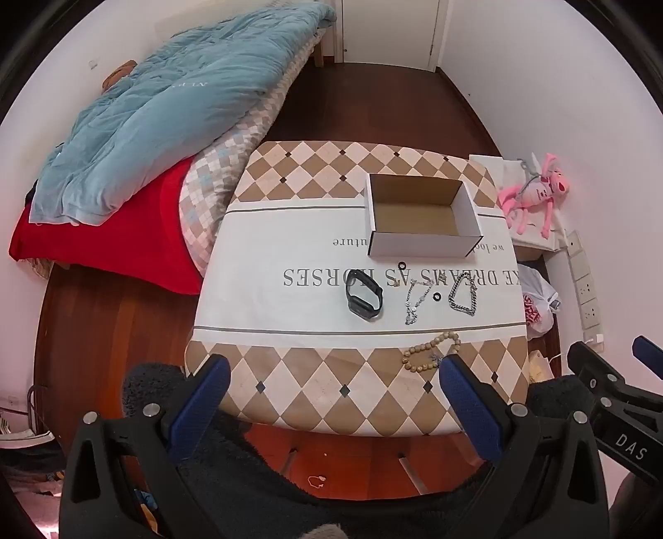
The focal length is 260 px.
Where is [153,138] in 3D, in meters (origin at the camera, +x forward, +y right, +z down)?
(0.364, -0.371, -0.296)

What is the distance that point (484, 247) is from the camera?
415 mm

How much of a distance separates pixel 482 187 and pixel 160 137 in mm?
707

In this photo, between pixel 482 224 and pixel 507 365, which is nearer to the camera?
pixel 507 365

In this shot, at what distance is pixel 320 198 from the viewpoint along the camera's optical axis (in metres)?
0.460

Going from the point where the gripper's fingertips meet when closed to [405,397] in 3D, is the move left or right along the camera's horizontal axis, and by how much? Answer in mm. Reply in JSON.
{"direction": "right", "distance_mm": 102}

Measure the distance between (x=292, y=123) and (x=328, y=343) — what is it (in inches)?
54.26

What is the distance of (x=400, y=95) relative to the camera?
4.633 feet

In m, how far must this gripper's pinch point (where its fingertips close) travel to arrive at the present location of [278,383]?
0.247

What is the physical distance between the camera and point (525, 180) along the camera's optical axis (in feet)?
2.557

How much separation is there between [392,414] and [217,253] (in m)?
0.391

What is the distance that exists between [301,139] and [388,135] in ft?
1.555

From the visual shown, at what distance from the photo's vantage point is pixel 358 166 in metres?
0.492

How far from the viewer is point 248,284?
397mm

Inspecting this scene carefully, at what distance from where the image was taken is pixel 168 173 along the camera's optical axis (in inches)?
16.74

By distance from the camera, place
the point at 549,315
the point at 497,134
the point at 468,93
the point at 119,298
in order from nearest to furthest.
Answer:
the point at 549,315 < the point at 119,298 < the point at 497,134 < the point at 468,93

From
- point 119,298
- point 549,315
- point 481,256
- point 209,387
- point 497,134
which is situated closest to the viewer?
point 209,387

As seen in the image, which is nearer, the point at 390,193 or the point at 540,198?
the point at 390,193

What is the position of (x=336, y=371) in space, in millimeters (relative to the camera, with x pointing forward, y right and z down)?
(343, 4, 126)

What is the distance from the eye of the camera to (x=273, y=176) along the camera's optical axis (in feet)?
1.599

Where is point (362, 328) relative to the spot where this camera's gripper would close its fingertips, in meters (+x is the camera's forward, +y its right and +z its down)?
(0.236, 0.042, 0.034)

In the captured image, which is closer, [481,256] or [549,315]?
[481,256]

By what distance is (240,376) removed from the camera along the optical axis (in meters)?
0.339

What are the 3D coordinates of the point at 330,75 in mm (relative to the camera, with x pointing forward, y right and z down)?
(1570, -26, -1678)

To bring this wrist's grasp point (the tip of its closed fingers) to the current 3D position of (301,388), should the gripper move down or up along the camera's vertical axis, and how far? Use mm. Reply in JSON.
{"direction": "down", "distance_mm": 116}

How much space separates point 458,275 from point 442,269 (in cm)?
3.1

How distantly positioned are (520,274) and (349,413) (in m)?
0.821
